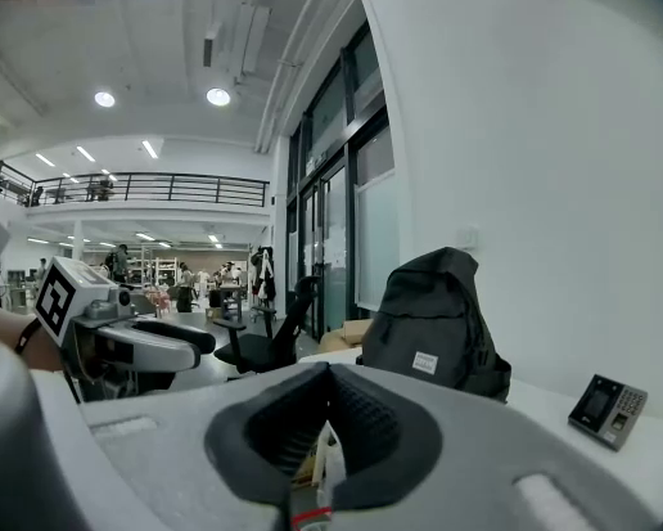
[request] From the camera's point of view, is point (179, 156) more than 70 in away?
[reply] yes
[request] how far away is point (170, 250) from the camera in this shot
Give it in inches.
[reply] around 214.5 in
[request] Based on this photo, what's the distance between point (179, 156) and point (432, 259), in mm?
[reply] around 6488 mm
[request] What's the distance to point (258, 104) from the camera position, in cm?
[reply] around 387.6 cm
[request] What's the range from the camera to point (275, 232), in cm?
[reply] around 422.7 cm
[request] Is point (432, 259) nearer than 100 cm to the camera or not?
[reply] yes
